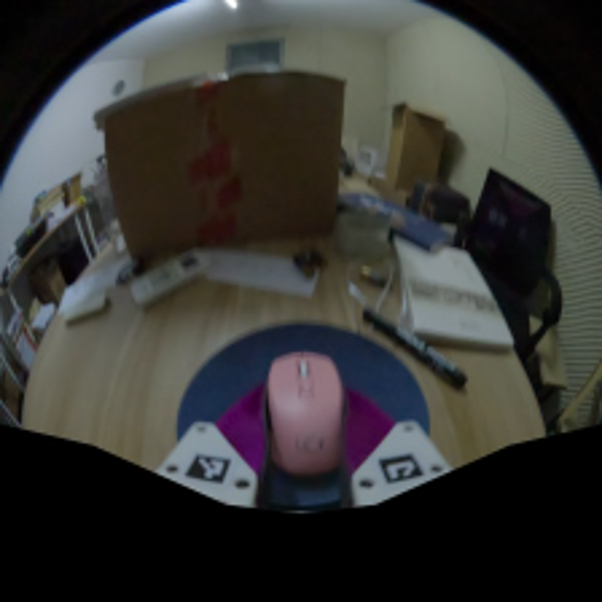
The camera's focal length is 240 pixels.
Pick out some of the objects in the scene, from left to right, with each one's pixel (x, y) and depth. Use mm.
1. white remote control: [167, 278], 307 mm
2. cardboard box: [243, 157], 307 mm
3. white paper sheet: [270, 272], 345 mm
4. clear plastic container: [358, 235], 360 mm
5. dark blue round mat: [364, 366], 223 mm
6. cardboard box: [415, 135], 1398 mm
7. black marker pen: [434, 358], 215 mm
8. white book: [444, 296], 286 mm

